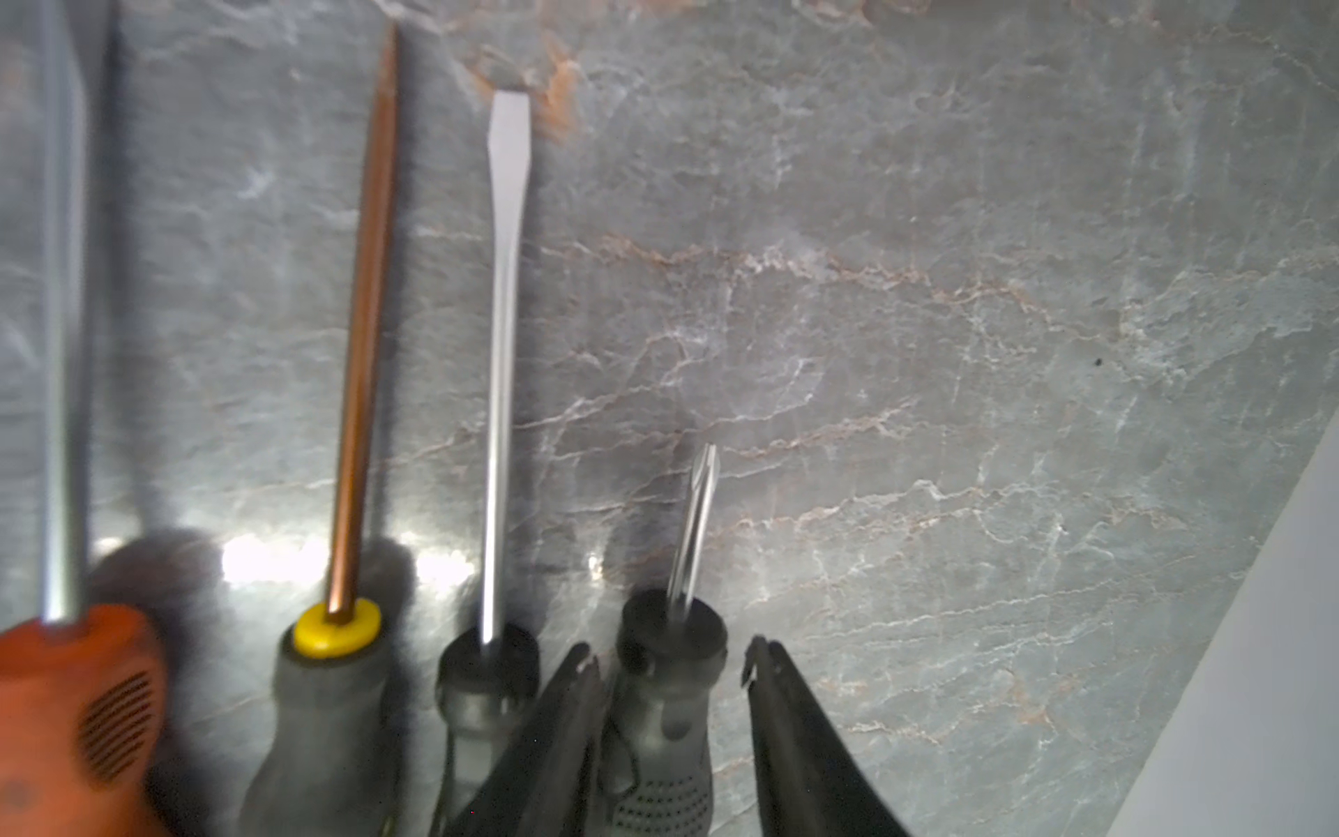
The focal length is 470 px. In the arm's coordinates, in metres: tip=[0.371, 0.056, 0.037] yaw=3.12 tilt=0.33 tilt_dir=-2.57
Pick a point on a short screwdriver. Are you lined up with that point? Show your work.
Short screwdriver: at (662, 718)
Going straight down, the gripper lands at: (671, 667)
Error right in the picture ≈ -0.003 m
Error up in the picture ≈ -0.010 m
Picture right, in the arm's axes = (cos(yaw), sin(yaw)) = (cos(3.12), sin(3.12)) = (-1.000, 0.022)
Picture up, in the arm's axes = (-sin(yaw), cos(yaw)) = (-0.022, -1.000)
Move = error right × picture right + error up × picture up = -0.003 × (-1.000, 0.022) + (-0.010) × (-0.022, -1.000) = (0.003, 0.010) m
Goal = tip + move = (0.371, 0.056) + (0.003, 0.010) = (0.374, 0.066) m
Length of the move = √(0.003² + 0.010²) = 0.010 m
Lined up (within 0.02 m)? 0.010 < 0.02, so yes
